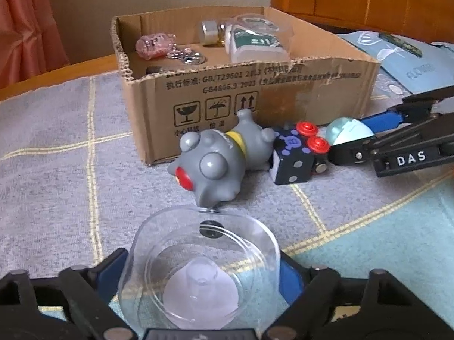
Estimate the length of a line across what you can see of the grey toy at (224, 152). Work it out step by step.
Real size ≈ 7.0 cm
Edges: (183, 187), (258, 125)
Size in the image = √((258 − 183)² + (187 − 125)²) = 97 px
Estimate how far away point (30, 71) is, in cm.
51.5
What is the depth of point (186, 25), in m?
0.37
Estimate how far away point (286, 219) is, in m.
0.19
